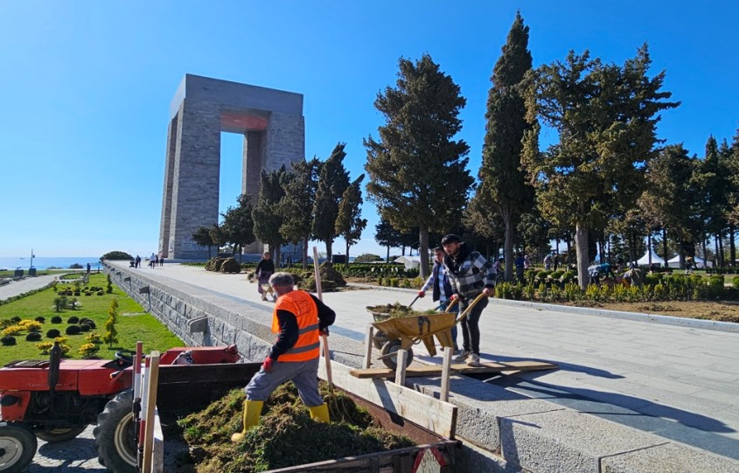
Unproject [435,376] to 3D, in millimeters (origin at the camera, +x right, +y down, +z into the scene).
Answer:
(638, 1361, 4668)

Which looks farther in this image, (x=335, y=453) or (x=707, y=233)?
(x=707, y=233)

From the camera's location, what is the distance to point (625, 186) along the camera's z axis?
14.3 meters

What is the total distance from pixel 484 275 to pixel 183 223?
62.4 metres

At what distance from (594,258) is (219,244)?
3899cm

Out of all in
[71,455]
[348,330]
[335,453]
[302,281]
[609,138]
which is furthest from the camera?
[302,281]

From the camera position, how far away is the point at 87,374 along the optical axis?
5.16 metres

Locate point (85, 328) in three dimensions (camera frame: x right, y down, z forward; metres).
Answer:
(-8.70, 2.81, 14.70)

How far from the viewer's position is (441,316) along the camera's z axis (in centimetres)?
508

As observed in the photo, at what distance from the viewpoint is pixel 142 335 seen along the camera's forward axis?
1388cm

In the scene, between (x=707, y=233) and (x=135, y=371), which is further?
(x=707, y=233)

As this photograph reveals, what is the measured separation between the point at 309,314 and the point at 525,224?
41.4 m

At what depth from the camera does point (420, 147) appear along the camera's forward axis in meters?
22.3

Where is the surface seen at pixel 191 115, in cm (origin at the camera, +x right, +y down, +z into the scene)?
(-2390, -1617, 6431)

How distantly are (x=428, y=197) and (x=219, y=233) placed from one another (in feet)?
113

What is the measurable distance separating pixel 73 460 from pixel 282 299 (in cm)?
342

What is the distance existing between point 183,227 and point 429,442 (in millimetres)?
64194

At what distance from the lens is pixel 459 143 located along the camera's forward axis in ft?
75.1

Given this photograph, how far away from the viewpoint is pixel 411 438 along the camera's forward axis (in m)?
3.66

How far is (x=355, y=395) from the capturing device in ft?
15.2

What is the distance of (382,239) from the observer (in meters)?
67.2

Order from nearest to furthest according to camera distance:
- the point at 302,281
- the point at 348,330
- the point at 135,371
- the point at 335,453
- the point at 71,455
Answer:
the point at 335,453
the point at 135,371
the point at 71,455
the point at 348,330
the point at 302,281

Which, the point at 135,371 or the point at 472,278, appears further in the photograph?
the point at 472,278
